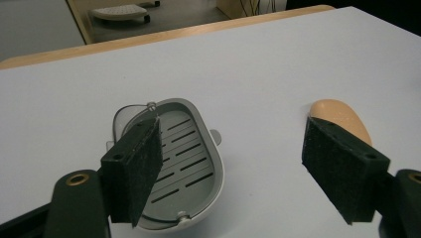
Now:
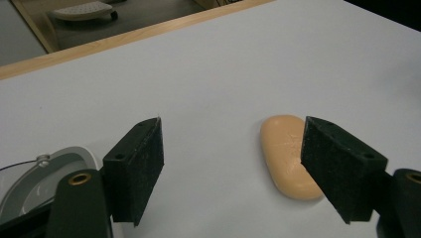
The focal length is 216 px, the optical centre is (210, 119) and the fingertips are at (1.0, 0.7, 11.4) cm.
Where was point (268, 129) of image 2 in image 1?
[316, 111]
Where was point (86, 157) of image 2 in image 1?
[192, 108]
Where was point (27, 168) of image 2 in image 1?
[140, 109]
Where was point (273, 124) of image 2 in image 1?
[320, 107]
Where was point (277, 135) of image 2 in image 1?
[325, 116]
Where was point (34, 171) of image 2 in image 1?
[144, 113]
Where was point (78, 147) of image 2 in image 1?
[182, 99]
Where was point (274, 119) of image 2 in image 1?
[320, 103]
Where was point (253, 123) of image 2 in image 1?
[300, 107]
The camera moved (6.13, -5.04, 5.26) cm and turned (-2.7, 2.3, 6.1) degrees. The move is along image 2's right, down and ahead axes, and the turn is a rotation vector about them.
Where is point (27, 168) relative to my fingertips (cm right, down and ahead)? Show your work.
In image 1: (140, 109)
Lens distortion: small
Corrected for the turn = (140, 109) rotated by (2.7, -2.3, -6.1) degrees = (129, 107)
Disparity in x = 129 - 27 = 102 px
Pixels from centre = 129 - 210 = -81 px
Depth = (focal length · move right - pixels from centre · move ahead) / disparity = (216 · 6.13 - (-81) · 5.26) / 102 = (1324.08 - (-426.06)) / 102 = 1750.14 / 102 = 17.2 cm
Right of the camera ≈ -14.8 cm
Down from the camera ≈ 3.9 cm
Offset = (right, down, depth) - fingertips = (-14.8, 3.9, 17.2) - (1.0, 0.7, 11.4) = (-15.8, 3.2, 5.8) cm
Between the fingers? no
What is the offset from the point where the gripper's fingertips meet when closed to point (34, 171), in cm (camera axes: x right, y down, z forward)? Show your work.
In image 1: (144, 113)
Lens distortion: small
Corrected for the turn = (144, 113) rotated by (2.7, -2.3, -6.1) degrees = (133, 110)
Disparity in x = 133 - 34 = 99 px
Pixels from centre = 133 - 210 = -77 px
Depth = (focal length · move right - pixels from centre · move ahead) / disparity = (216 · 6.13 - (-77) · 5.26) / 99 = (1324.08 - (-405.02)) / 99 = 1729.1 / 99 = 17.5 cm
Right of the camera ≈ -14.5 cm
Down from the camera ≈ 4.2 cm
Offset = (right, down, depth) - fingertips = (-14.5, 4.2, 17.5) - (1.0, 0.7, 11.4) = (-15.5, 3.5, 6.1) cm
Between the fingers? no
